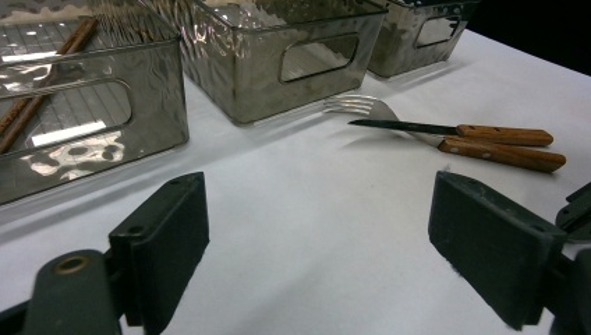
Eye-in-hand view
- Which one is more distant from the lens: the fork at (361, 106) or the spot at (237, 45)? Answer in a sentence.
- Of the pair the fork at (361, 106) and the spot at (237, 45), the one farther out is the fork at (361, 106).
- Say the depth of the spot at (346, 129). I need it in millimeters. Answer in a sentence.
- The camera sees the spot at (346, 129) at a depth of 261 mm.
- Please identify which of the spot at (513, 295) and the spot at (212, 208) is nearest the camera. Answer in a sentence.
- In the comparison between the spot at (513, 295) and the spot at (212, 208), the closer to the camera is the spot at (513, 295).
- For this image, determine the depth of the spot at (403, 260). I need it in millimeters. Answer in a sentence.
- The camera is separated from the spot at (403, 260) by 175 mm.
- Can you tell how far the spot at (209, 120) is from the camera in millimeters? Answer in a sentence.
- The distance between the lens and the spot at (209, 120) is 243 mm.
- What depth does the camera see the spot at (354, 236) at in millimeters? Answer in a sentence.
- In this image, the depth of the spot at (354, 236) is roughly 183 mm.
